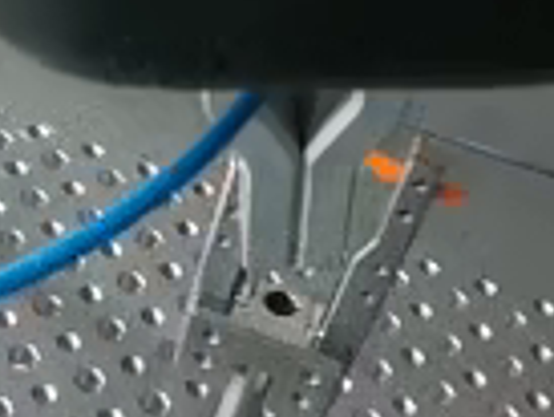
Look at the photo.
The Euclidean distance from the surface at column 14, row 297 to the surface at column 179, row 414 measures 6 centimeters.
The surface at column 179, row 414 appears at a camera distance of 35 centimeters.
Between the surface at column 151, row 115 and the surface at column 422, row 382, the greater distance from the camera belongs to the surface at column 151, row 115.
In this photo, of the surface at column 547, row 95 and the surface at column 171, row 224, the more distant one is the surface at column 547, row 95.
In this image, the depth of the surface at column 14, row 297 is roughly 36 centimeters.
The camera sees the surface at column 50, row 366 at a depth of 35 centimeters.
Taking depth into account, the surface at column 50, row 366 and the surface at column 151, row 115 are 12 centimeters apart.
